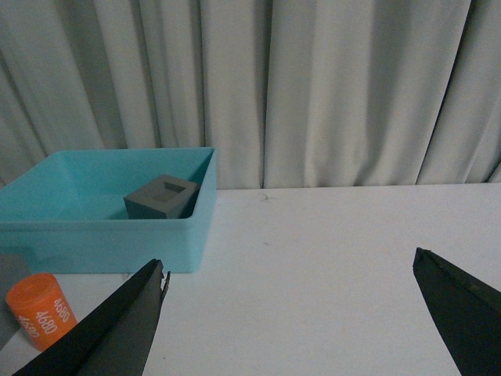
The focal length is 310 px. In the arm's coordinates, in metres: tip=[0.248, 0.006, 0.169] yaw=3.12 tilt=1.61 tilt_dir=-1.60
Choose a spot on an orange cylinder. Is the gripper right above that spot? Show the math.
Orange cylinder: pixel (40, 310)
Going straight down, the gripper lands: below the picture
Offset right in the picture ≈ -0.231 m
Offset up in the picture ≈ 0.148 m
Picture right, in the arm's axes = (cos(yaw), sin(yaw)) = (cos(3.12), sin(3.12)) = (-1.000, 0.022)
Picture up, in the arm's axes = (-sin(yaw), cos(yaw)) = (-0.022, -1.000)
Move = offset right · picture right + offset up · picture up = -0.231 · (-1.000, 0.022) + 0.148 · (-0.022, -1.000) = (0.228, -0.153) m
Goal = tip + move = (0.248, 0.006) + (0.228, -0.153) = (0.476, -0.147) m
Length of the move = √(0.228² + (-0.153)²) = 0.275 m
Lined up (within 0.02 m)? 0.275 ≥ 0.02, so no
